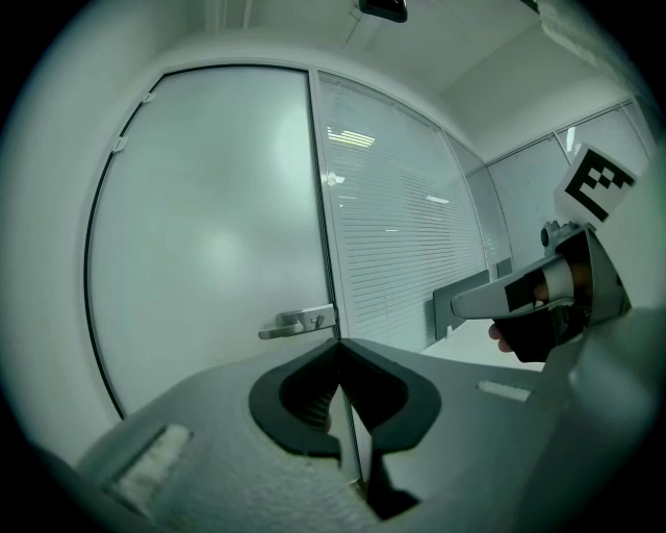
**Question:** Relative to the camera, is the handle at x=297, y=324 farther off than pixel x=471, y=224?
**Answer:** Nope.

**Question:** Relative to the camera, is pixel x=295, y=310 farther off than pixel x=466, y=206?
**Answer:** Nope.

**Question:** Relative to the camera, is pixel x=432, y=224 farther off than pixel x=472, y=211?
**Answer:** Nope.

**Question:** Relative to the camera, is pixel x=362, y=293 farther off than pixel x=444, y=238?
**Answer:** Nope.

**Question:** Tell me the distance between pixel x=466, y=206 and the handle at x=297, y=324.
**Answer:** Around 1.342 m.

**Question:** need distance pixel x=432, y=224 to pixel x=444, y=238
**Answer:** Around 0.124 m.

